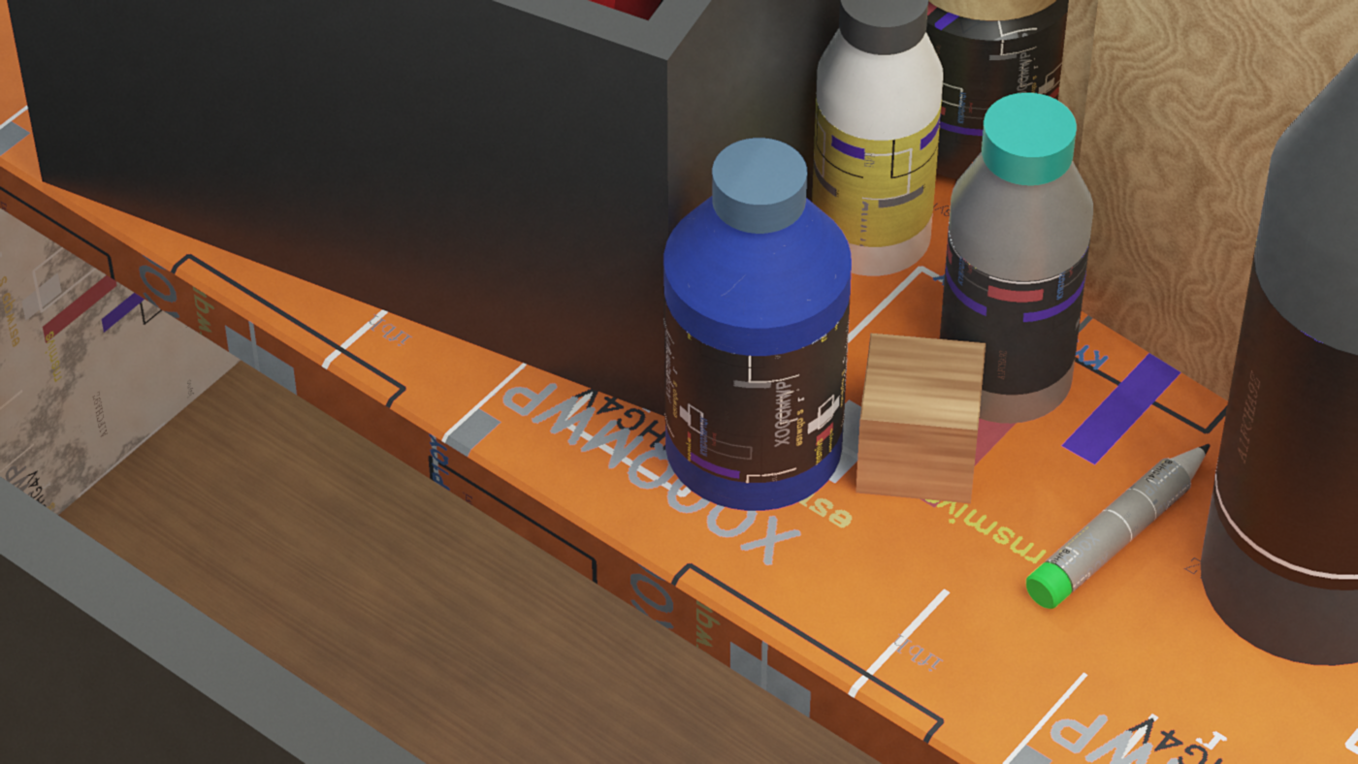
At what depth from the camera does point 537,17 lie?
3.629 ft

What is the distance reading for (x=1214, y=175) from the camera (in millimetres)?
1158

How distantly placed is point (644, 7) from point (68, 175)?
0.227m

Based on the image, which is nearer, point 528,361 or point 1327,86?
point 1327,86

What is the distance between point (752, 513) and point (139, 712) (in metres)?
0.272

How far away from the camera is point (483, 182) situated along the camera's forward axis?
1176mm

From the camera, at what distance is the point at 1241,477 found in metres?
1.109

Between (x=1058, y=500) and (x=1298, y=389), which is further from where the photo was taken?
(x=1058, y=500)

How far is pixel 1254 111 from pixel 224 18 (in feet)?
1.129

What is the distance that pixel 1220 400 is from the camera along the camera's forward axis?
48.18 inches

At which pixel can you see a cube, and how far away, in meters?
(920, 418), 1.167 meters

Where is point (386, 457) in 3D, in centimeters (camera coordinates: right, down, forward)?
(-19.3, 5.0, 231.5)

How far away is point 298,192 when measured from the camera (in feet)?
4.029

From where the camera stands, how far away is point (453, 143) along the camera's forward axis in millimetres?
1169

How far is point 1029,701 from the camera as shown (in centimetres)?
113.8

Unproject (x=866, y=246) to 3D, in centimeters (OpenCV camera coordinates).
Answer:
(6.7, -4.8, 125.3)

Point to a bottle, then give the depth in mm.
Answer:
(1019, 257), 1155 mm

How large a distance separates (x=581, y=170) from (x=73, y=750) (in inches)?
10.06

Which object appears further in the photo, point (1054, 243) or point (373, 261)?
point (373, 261)
